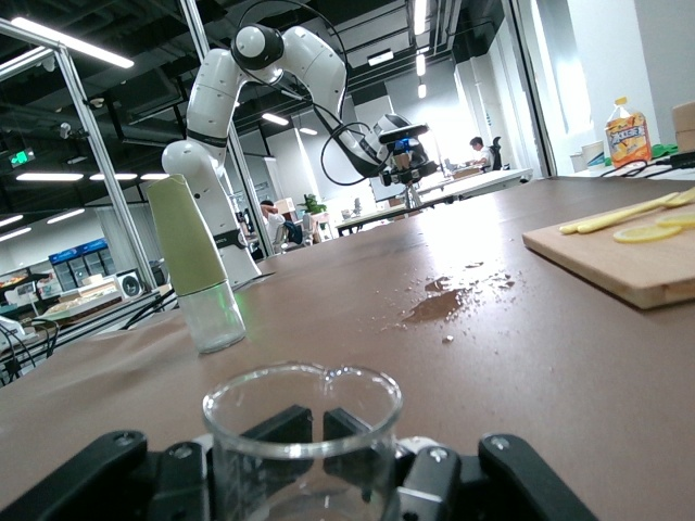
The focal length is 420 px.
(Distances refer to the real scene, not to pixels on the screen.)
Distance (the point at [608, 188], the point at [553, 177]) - 25.5 in
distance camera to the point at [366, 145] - 39.0 in
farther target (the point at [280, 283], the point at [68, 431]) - The point at [280, 283]
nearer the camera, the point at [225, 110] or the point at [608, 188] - The point at [608, 188]
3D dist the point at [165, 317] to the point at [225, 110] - 21.1 in
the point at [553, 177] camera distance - 59.7 in
